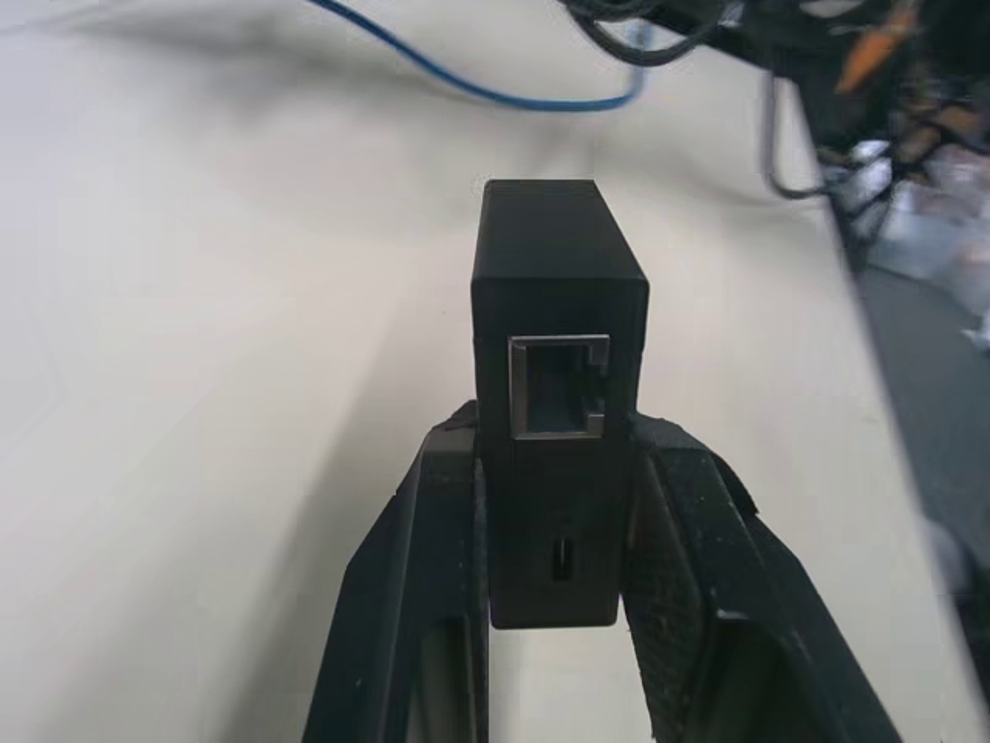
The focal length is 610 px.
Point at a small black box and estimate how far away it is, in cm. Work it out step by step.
Position in the image: (559, 285)
Opposite edges: (478, 404), (634, 404)
Size in the image = 634 − 478 = 156 px
Real size ≈ 1.9 cm
Distance from the camera = focal length × real size / size in the image = 610 × 1.9 / 156 = 7.4 cm
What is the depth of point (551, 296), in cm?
7.3
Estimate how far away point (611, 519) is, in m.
0.08
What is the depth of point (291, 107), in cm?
28.9
